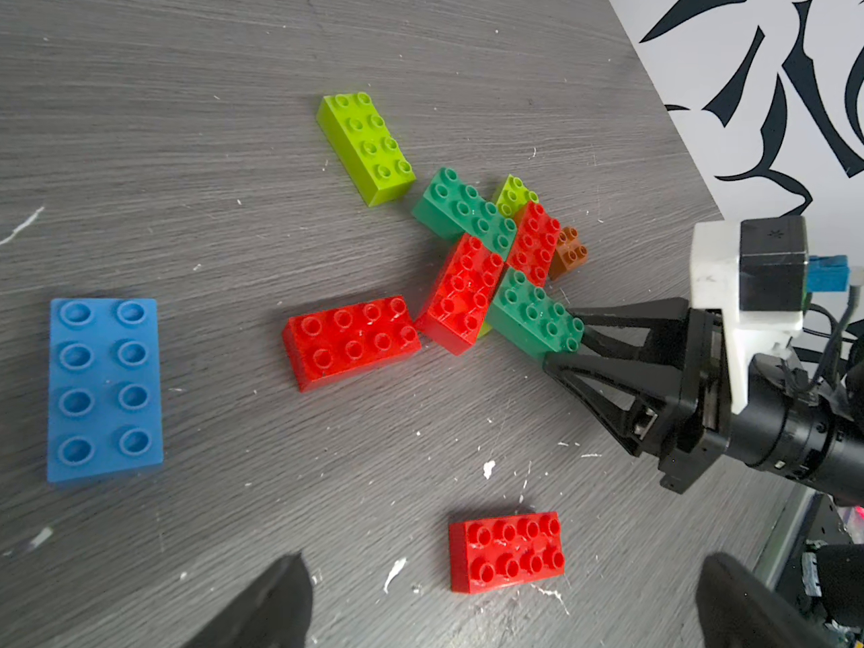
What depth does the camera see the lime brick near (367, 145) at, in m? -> Roughly 0.282 m.
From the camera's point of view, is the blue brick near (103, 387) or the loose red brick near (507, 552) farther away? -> The loose red brick is the more distant one.
